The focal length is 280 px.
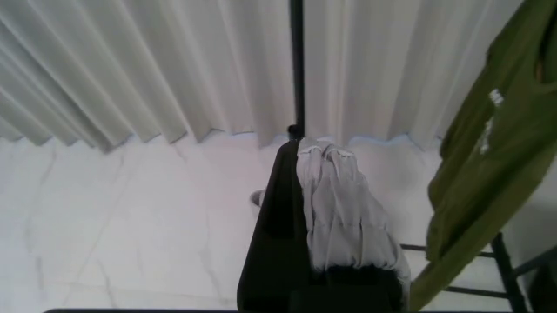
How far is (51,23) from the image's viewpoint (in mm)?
1094

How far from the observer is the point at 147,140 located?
1663mm

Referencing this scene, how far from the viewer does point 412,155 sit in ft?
4.632

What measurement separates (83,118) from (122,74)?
455mm

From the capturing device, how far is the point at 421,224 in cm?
118.4

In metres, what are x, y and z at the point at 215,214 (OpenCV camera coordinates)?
(-0.286, 0.266, 1.329)

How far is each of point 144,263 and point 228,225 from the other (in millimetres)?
391

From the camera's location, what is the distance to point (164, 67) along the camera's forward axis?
123.2 centimetres

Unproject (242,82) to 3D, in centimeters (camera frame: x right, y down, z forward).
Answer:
(-14.9, -33.3, 124.3)

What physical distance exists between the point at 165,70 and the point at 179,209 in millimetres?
650

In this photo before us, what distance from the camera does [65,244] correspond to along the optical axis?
1306 mm

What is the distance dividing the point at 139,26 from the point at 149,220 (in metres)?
0.854

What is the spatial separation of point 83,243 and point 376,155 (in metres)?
1.473

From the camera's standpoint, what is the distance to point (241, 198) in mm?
1367

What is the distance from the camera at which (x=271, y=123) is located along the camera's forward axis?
150.1cm

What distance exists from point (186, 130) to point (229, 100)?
388 mm

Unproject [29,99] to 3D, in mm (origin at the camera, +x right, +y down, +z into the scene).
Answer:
(-1328, -314, 1503)

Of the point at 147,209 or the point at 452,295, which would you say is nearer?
the point at 452,295

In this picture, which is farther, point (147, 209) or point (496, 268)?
point (147, 209)

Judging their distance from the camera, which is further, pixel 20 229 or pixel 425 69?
pixel 20 229

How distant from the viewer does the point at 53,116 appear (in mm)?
1589
